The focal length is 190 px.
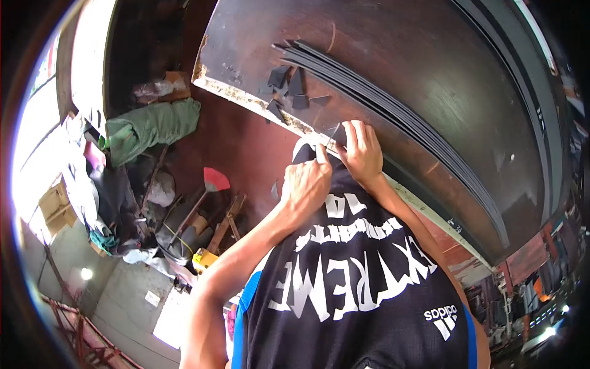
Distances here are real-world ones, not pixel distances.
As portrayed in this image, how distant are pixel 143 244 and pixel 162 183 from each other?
841 millimetres

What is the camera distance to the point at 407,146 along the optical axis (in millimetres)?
376

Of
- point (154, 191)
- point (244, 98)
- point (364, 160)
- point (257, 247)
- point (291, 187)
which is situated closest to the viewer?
point (257, 247)

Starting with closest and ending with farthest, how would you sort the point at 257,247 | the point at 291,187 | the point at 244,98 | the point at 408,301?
the point at 408,301
the point at 257,247
the point at 291,187
the point at 244,98

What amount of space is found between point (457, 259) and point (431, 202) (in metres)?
2.16

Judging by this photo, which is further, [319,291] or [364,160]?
[364,160]

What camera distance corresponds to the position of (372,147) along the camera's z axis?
1.121ft

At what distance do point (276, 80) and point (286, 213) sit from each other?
268mm

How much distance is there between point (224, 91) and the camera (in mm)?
377

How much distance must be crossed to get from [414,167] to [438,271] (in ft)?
0.86

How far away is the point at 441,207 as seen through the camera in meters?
0.43

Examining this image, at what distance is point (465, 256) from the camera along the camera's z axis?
61.00 inches

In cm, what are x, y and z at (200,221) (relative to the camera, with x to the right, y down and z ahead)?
(-89.9, 31.2, 142.4)

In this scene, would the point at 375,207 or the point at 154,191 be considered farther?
the point at 154,191

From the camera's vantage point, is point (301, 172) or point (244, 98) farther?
point (244, 98)

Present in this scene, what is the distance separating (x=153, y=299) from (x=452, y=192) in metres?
3.46

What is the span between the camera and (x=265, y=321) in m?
0.15

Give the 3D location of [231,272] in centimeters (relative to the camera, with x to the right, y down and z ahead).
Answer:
(-11.9, 14.0, 26.4)

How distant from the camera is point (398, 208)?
0.35 m

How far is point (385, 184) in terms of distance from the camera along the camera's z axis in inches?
14.37

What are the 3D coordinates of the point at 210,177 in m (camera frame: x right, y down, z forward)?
(-0.883, -0.074, 1.599)

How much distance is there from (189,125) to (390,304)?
1.54 meters

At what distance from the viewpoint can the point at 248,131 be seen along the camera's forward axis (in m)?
1.45
